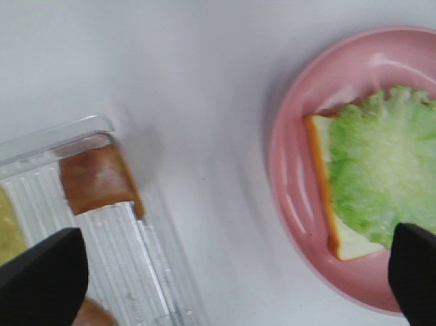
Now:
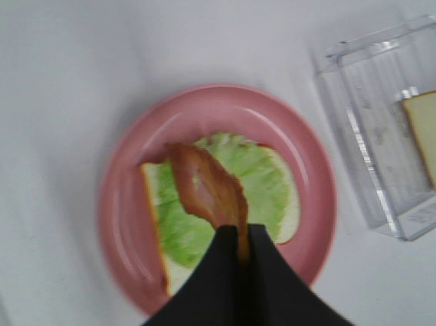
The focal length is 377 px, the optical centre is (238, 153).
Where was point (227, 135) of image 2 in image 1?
[408, 89]
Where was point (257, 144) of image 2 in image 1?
out of view
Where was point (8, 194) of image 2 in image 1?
[179, 137]
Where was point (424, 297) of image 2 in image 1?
out of view
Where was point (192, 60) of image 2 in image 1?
out of view
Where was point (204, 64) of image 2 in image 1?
[385, 4]
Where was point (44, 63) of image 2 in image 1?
[216, 2]
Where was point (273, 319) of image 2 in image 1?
on the gripper
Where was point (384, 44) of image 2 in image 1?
out of view
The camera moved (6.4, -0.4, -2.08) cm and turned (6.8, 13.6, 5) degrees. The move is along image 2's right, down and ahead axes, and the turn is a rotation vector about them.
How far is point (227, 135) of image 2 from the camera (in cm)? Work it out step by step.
Match in image 1: (408, 89)
Lens distortion: small
With the camera's turn undone = (408, 89) rotated by (-6.8, -13.6, -5) degrees = (304, 128)
Disparity in x = 304 - 227 = 77 px
Pixels from centre = 304 - 238 = 66 px
Depth = (focal length · move right - pixels from centre · move ahead) / disparity = (377 · 6.4 - 66 · (-2.08)) / 77 = (2412.8 - (-137.28)) / 77 = 2550.08 / 77 = 33.1 cm
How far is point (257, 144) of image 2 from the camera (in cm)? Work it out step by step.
Match in image 1: out of view, so can't triangulate
Depth ≈ 34.7 cm
